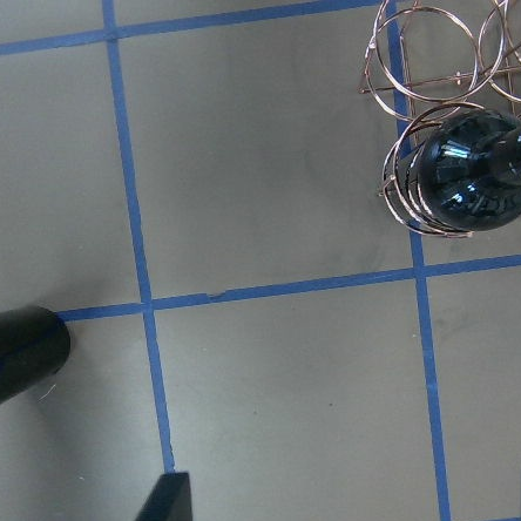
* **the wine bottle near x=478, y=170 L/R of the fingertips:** right
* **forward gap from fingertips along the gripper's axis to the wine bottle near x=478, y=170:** 137 millimeters
